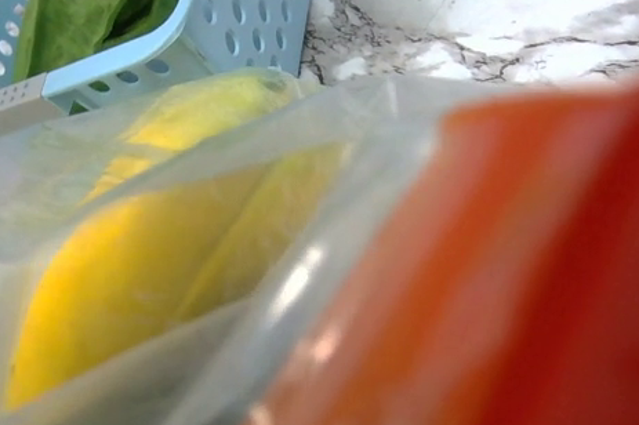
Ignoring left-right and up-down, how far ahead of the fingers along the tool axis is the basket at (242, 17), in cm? 13.0
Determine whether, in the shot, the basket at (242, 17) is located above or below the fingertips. above
